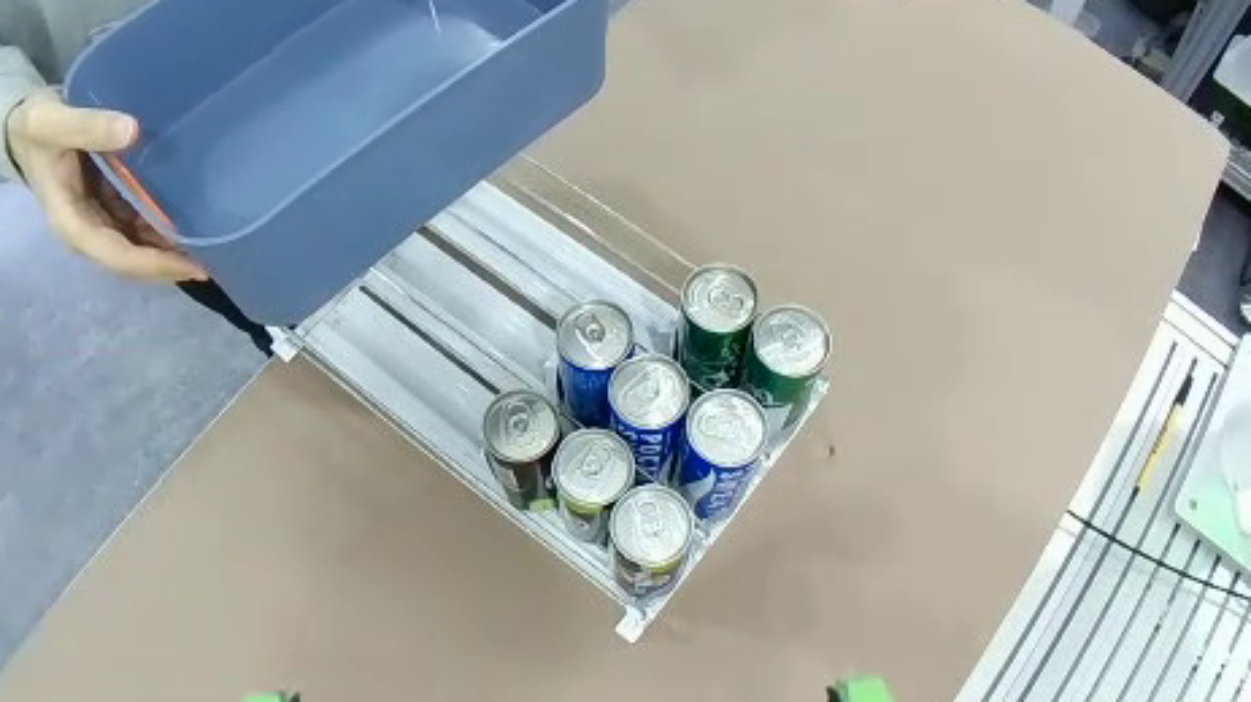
(1) In which direction, left or right, would the smooth blue plastic bin at column 382, row 44 travel across the frame if it were taken away from the middle?
Solution: Left
(2) Is there more horizontal room between the smooth blue plastic bin at column 382, row 44 and the left edge of the photo than between it and the right edge?
Solution: No
(3) Scanning upward from the bottom edge of the image, which of the blue can at column 722, row 427 or the green can at column 717, row 301 do you hit first?
Solution: The blue can
